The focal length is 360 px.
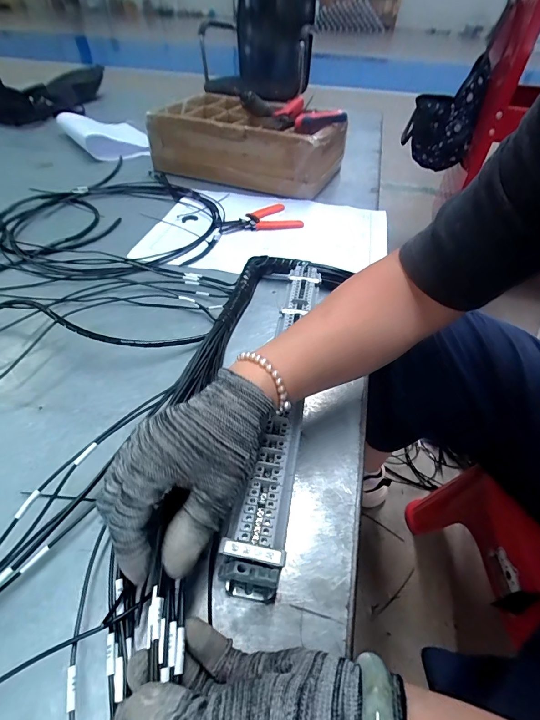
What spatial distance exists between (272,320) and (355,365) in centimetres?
20.4

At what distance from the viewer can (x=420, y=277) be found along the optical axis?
30.0cm

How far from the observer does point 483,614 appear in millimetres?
608

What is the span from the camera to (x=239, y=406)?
0.236 meters

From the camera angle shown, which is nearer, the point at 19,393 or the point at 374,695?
the point at 374,695

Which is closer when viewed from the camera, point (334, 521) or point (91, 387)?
point (334, 521)

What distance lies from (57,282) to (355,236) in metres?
0.564

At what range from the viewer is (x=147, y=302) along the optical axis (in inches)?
19.76

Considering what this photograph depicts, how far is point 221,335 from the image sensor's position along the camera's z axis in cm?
42.7

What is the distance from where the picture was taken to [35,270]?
53.8cm

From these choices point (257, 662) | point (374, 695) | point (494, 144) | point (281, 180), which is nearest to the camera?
point (374, 695)

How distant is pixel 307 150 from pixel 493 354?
551 mm

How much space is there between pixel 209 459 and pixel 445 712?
0.166 meters

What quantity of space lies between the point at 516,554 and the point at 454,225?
16.10 inches

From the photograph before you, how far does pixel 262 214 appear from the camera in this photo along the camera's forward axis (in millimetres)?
719

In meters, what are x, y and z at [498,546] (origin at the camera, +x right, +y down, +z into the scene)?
(0.300, 0.246, 0.467)

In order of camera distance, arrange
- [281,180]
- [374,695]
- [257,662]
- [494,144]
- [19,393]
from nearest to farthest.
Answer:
[374,695] → [257,662] → [19,393] → [281,180] → [494,144]

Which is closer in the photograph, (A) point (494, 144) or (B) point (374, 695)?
(B) point (374, 695)

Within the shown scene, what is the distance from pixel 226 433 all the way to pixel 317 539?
13.5 cm

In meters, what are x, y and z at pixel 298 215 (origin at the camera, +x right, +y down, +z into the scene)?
(0.060, -0.303, 0.749)

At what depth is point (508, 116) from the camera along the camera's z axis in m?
1.013

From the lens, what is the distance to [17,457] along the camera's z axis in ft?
1.100

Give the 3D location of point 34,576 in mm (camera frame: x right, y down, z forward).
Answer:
(-177, 163, 268)
